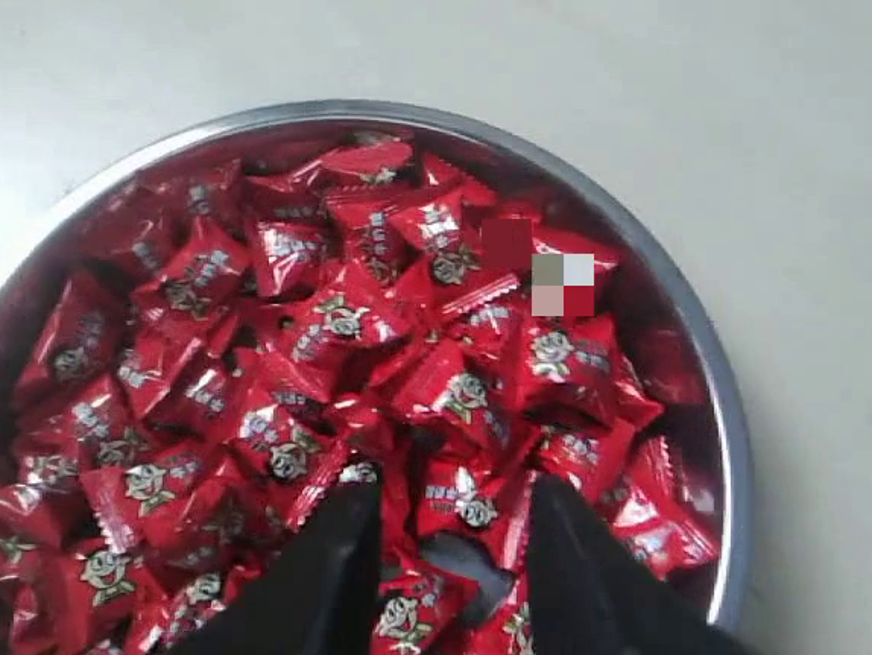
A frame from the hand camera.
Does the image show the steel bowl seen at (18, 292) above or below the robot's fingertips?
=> Above.
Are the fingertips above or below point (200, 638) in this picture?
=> Above.
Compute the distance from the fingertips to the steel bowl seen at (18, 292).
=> 0.178 m.
